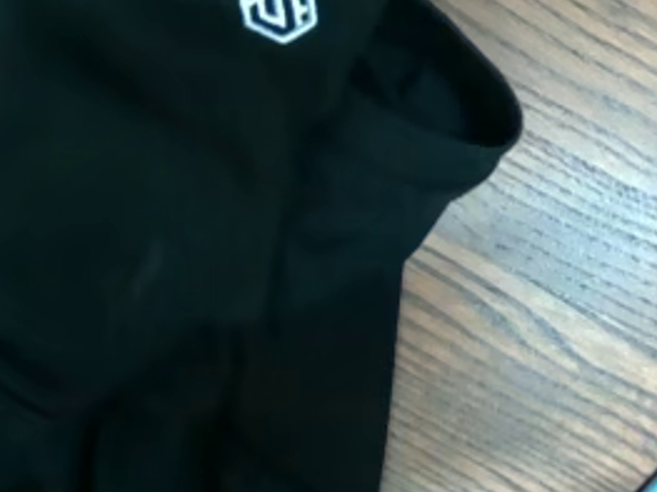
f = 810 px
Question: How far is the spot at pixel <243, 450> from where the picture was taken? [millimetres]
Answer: Roughly 231 millimetres.

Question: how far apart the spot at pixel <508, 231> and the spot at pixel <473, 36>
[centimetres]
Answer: About 5.9 centimetres.

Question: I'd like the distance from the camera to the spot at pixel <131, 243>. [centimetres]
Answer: I'd say 19.7 centimetres.

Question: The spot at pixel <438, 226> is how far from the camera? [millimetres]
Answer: That's 243 millimetres.

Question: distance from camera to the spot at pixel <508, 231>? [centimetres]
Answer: Around 24.1 centimetres.

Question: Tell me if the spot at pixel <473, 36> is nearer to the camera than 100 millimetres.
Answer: Nope

